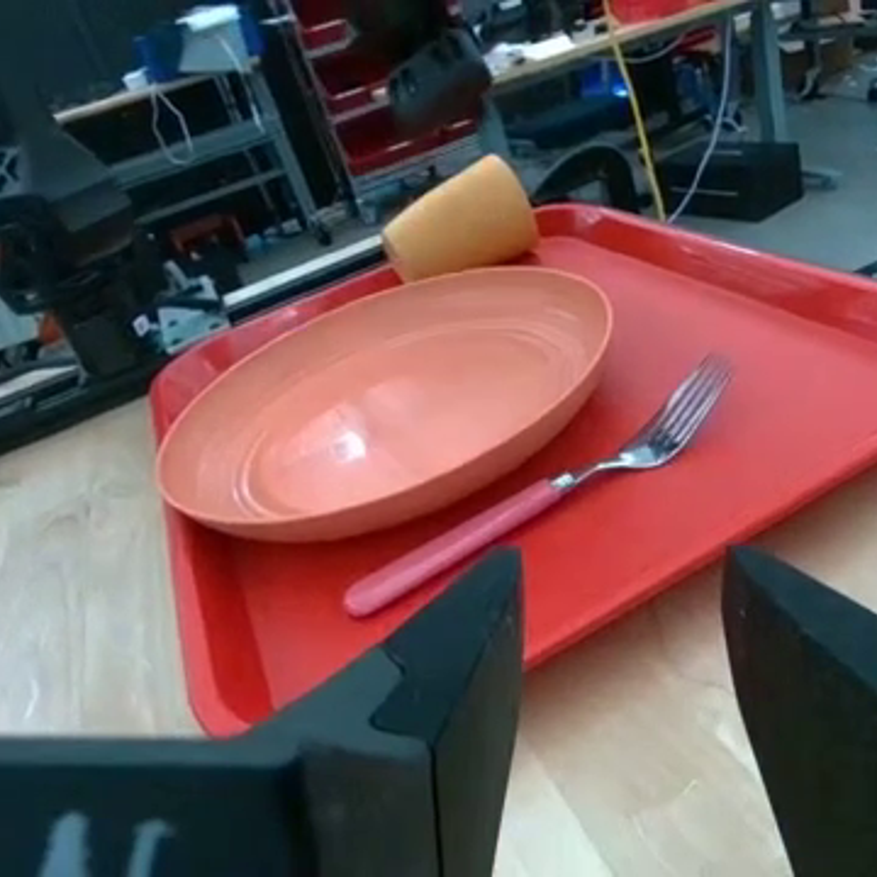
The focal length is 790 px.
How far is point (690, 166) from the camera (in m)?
3.138
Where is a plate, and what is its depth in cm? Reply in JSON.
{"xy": [386, 410], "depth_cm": 44.6}
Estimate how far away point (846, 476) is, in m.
0.282
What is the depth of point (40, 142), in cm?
50.5
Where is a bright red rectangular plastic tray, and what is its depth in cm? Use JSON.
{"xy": [863, 356], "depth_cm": 37.3}
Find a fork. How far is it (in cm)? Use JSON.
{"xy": [663, 439], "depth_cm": 35.0}
